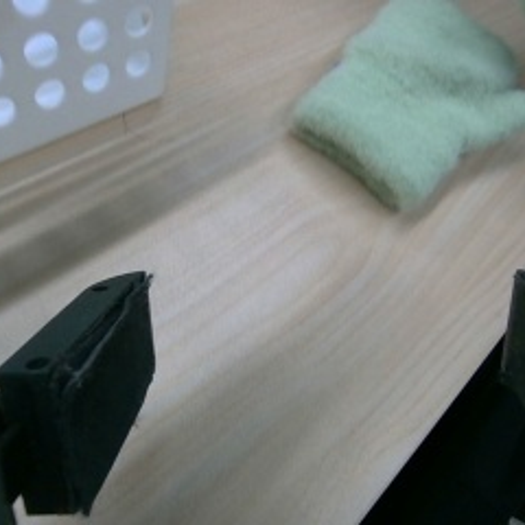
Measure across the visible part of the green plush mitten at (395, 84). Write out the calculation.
Real size ≈ 6.7 cm
Edge pixels: (348, 46), (471, 147)
Size in pixels = √((471 − 348)² + (147 − 46)²) = 159 px
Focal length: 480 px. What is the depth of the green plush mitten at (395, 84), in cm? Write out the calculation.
Depth = focal length × real size / size in pixels = 480 × 6.7 / 159 = 20.2 cm
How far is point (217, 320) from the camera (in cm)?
14.0
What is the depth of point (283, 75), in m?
0.203
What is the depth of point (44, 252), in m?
0.137
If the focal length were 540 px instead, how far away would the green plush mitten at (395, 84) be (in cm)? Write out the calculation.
Depth = focal length × real size / size in pixels = 540 × 6.7 / 159 = 22.8 cm
